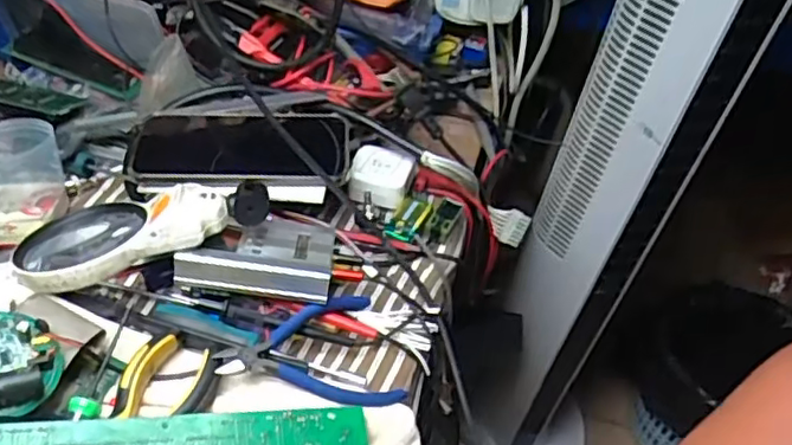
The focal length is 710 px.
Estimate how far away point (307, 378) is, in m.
0.45
